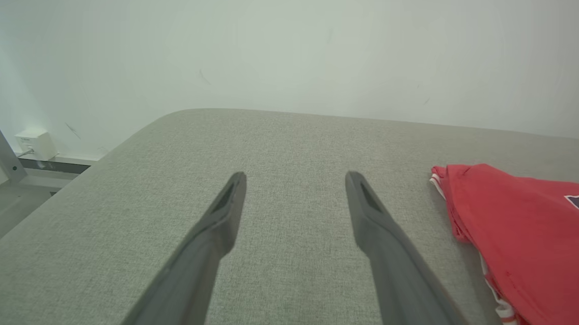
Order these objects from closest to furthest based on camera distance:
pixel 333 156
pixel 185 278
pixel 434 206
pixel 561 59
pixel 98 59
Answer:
1. pixel 185 278
2. pixel 434 206
3. pixel 333 156
4. pixel 561 59
5. pixel 98 59

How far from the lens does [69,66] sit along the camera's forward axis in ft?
2.259

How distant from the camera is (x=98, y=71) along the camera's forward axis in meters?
0.687

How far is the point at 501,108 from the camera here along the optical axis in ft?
2.046

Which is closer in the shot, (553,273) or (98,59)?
(553,273)

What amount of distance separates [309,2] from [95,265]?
24.08 inches

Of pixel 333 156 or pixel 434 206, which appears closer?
pixel 434 206

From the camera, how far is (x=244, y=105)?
0.691m

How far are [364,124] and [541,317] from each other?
1.157 feet

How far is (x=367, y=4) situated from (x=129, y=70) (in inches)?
24.96

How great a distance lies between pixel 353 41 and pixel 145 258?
59.9 centimetres

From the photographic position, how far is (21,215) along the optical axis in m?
0.662

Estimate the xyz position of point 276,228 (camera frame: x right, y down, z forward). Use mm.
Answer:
(-12, 64, 237)

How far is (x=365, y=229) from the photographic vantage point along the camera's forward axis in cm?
8.3

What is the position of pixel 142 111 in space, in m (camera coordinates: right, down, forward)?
(-0.433, -0.150, 0.732)

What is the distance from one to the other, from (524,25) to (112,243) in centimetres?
85.7

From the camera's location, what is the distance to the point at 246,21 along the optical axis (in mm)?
593

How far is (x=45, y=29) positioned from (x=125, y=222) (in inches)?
29.90

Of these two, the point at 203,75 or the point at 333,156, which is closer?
the point at 333,156

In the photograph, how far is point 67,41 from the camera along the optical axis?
0.655 meters

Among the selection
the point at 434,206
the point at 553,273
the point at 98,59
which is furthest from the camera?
the point at 98,59

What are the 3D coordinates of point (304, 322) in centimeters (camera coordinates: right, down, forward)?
(1.1, 11.8, 17.5)

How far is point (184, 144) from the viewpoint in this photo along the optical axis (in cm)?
37.6
